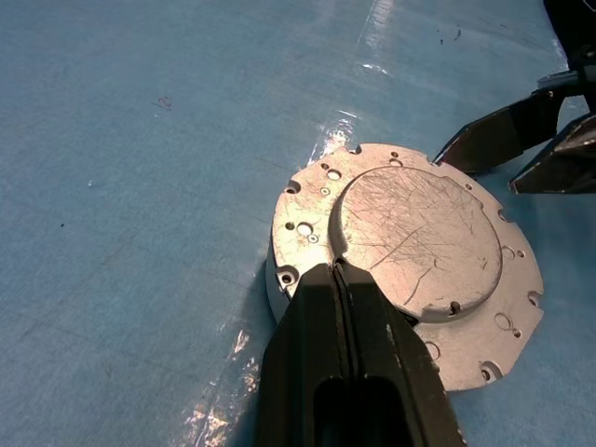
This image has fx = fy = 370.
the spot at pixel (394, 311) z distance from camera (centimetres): 7.7
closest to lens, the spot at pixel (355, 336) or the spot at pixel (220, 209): spot at pixel (355, 336)
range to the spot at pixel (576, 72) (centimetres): 17.0
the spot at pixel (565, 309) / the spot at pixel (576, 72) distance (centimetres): 11.1
